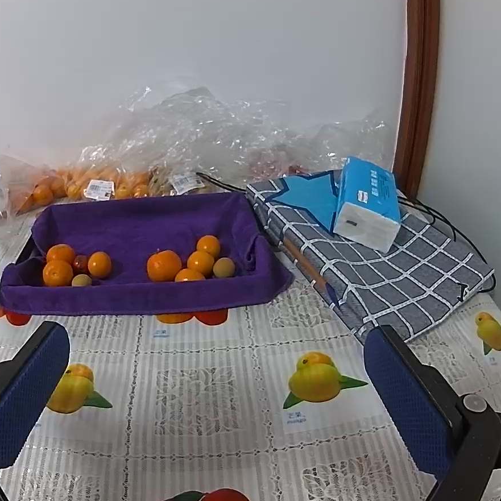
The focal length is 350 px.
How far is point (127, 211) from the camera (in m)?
0.556
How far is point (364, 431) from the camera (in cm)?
25.6
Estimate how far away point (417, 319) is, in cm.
33.3
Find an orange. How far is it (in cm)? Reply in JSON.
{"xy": [164, 263], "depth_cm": 41.9}
